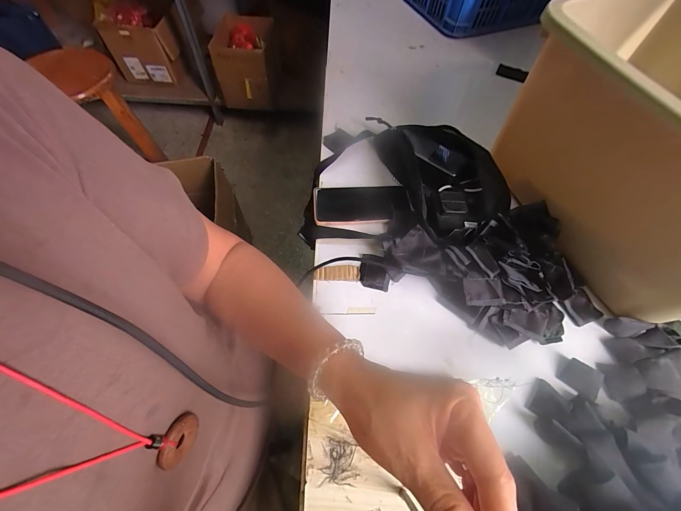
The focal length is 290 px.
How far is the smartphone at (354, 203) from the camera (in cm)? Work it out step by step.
Edges: (313, 206), (408, 204)
True span across the view ≈ 16.1 cm
Span in the image = √((408 - 313)² + (206 - 204)²) = 95 px
Depth = focal length · true span / span in the image = 290 · 16.1 / 95 = 49.1 cm
